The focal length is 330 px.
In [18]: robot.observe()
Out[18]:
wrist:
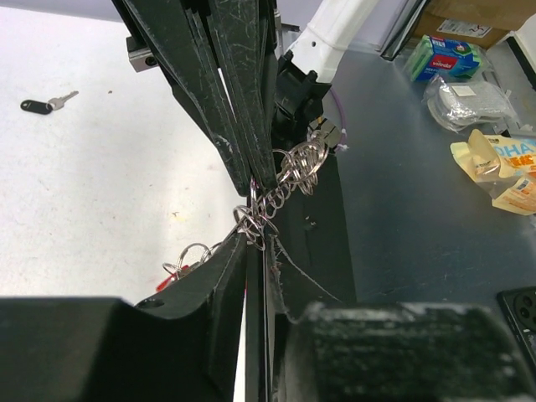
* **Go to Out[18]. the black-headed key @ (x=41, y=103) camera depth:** 53cm.
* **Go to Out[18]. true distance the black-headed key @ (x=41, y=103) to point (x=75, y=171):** 14cm.
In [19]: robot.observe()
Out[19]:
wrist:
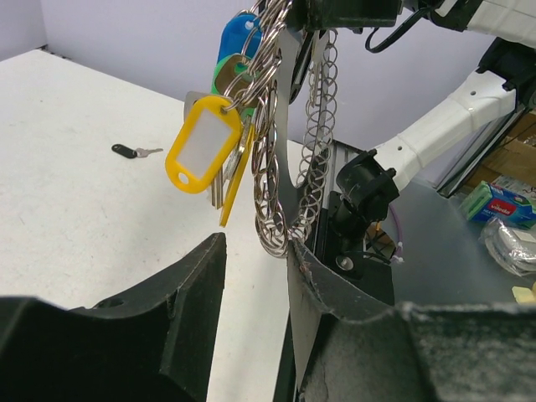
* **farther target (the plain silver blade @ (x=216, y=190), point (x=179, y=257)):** Point (x=179, y=257).
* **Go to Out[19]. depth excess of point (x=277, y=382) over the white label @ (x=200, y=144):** 24cm.
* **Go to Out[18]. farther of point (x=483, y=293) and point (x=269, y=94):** Point (x=483, y=293).
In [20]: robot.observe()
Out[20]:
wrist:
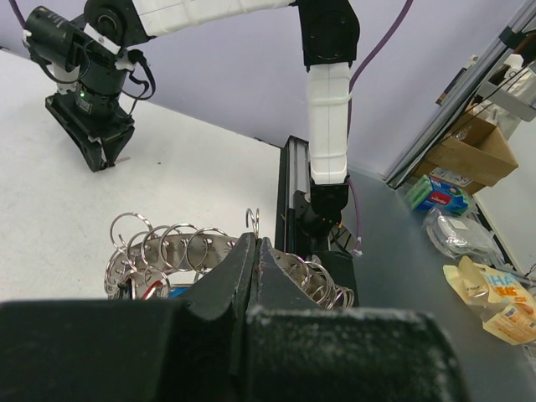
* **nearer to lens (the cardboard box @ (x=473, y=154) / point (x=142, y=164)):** Point (x=142, y=164).
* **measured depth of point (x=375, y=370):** 3cm.
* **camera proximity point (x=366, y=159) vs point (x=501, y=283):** Point (x=501, y=283).
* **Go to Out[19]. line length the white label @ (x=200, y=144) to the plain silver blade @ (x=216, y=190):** 2cm.
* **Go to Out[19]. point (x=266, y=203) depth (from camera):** 14cm.
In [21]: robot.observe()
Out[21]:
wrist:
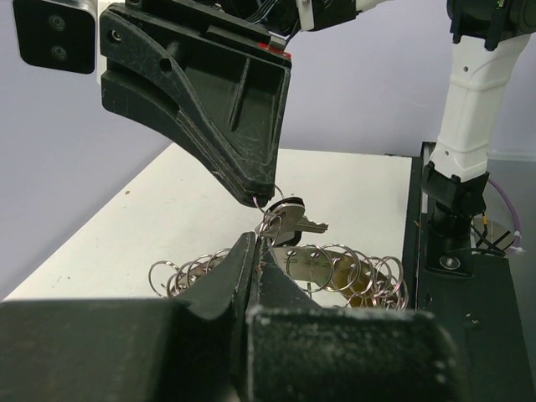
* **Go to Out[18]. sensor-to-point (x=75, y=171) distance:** 49cm.
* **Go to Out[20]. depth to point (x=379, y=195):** 83cm.
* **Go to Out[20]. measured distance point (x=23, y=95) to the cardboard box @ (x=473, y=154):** 104cm.
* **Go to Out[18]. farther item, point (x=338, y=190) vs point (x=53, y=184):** Point (x=338, y=190).
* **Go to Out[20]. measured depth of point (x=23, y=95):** 62cm.
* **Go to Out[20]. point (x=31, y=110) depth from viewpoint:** 60cm.
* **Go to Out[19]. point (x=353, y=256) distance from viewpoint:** 54cm.
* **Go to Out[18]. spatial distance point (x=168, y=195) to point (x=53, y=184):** 16cm.
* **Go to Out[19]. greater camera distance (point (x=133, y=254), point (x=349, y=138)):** Point (x=349, y=138).
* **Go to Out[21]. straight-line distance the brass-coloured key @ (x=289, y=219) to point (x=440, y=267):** 51cm.
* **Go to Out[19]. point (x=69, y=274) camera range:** 40cm.
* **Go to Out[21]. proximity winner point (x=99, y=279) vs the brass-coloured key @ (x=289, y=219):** The brass-coloured key @ (x=289, y=219).
